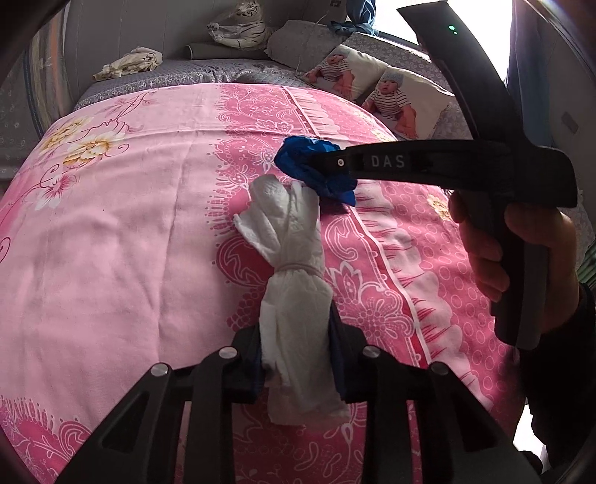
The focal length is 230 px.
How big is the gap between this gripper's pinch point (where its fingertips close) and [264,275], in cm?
3.5

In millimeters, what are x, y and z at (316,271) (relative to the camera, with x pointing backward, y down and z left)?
(-127, 10, -10)

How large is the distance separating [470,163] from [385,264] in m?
0.127

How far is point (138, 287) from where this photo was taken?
120 mm

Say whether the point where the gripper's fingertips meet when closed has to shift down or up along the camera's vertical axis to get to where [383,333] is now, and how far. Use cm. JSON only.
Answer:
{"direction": "down", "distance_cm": 2.0}

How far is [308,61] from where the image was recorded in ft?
4.055

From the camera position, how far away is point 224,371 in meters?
0.069

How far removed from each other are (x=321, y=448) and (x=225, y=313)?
9.7 centimetres

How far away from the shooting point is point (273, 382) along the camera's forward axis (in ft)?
0.276

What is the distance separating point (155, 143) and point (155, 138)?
0.042 feet

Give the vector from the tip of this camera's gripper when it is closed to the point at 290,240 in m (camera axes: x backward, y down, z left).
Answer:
(-0.002, -0.042, 0.004)

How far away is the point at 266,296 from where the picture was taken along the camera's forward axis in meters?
0.116

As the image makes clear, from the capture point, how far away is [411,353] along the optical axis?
14.0 cm

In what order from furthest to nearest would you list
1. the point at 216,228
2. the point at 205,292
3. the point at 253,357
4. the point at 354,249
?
the point at 354,249
the point at 216,228
the point at 205,292
the point at 253,357

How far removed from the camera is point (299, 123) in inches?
11.66

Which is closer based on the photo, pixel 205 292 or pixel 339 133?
pixel 205 292

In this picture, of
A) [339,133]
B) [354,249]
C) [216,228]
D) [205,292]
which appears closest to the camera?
[205,292]

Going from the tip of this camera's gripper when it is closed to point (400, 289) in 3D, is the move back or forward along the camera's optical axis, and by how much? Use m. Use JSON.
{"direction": "forward", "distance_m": 0.041}

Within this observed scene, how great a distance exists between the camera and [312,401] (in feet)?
0.263

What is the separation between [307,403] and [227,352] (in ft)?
0.127

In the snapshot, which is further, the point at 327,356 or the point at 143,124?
the point at 143,124

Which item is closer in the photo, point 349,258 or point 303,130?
point 349,258

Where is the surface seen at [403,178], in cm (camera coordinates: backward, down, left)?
(-9.3, -3.4, -4.8)

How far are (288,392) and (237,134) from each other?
0.269 m

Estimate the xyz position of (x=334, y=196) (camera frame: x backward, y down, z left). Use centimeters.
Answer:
(-18.9, -4.8, -3.1)

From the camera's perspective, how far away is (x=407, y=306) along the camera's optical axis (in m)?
0.161

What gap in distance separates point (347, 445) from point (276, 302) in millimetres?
95
